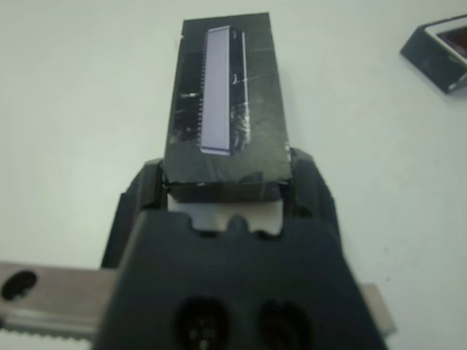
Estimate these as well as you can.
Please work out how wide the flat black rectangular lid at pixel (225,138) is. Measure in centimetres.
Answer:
~5.2 centimetres
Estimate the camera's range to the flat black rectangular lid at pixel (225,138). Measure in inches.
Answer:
~3.7 inches
